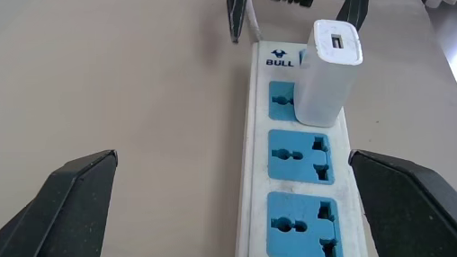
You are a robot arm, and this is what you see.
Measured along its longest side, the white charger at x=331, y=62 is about 5.7 cm.
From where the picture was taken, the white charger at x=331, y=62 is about 16.6 cm away.
